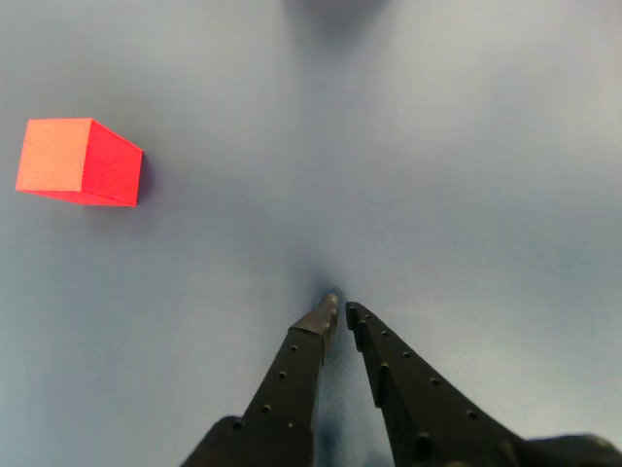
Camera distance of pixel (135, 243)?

5.8 inches

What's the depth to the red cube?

4.6 inches

